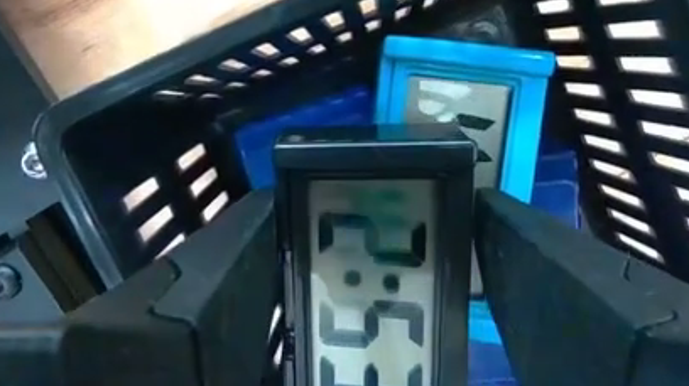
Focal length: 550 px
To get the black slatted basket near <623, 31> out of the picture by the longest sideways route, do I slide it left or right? left
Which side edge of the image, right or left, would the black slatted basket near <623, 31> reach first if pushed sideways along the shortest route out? right
